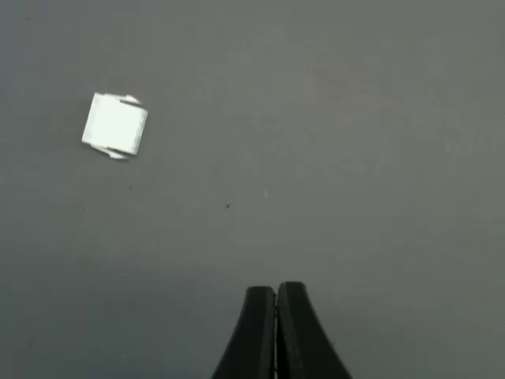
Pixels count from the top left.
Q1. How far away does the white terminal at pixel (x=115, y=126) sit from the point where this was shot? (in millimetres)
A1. 235

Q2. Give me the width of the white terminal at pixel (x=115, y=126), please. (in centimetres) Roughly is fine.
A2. 3

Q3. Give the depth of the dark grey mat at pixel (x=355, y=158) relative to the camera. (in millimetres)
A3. 241

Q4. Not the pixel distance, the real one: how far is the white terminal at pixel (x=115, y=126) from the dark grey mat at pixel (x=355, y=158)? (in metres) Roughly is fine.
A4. 0.12

